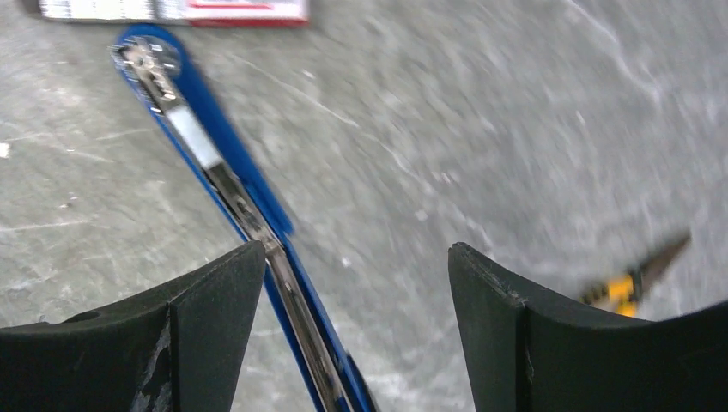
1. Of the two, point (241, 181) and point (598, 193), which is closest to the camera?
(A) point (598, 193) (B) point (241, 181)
B
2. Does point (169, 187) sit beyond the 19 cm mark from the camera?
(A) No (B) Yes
B
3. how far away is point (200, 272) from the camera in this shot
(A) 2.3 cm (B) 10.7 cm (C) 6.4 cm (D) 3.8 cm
B
